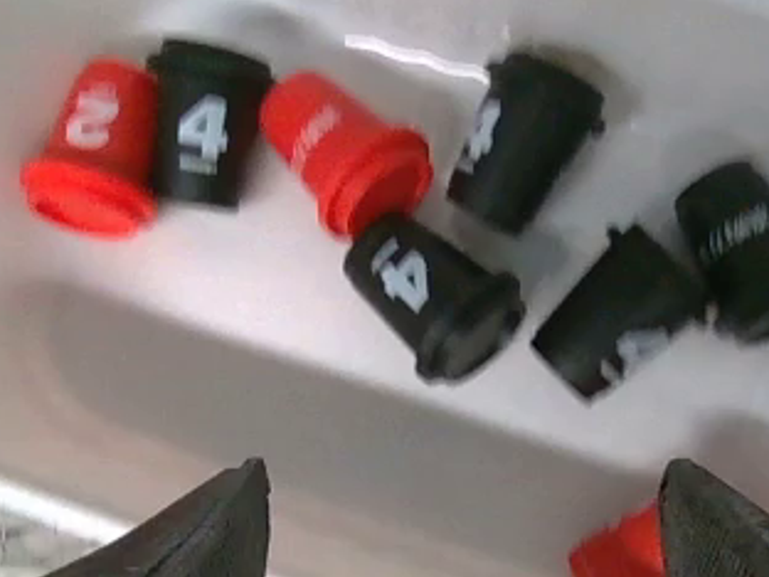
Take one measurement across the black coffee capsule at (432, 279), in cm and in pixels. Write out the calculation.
Real size ≈ 4.6 cm
Opposite edges: (386, 217), (490, 358)
Apparent size = √((490 − 386)² + (358 − 217)²) = 175 px
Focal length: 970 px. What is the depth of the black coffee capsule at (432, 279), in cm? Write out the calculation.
Distance from the camera = focal length × real size / apparent size = 970 × 4.6 / 175 = 25.5 cm
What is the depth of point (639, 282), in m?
0.236
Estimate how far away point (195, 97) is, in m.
0.254
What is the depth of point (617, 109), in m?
0.272
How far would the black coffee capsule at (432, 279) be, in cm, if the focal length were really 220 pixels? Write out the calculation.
Distance from the camera = focal length × real size / apparent size = 220 × 4.6 / 175 = 5.8 cm
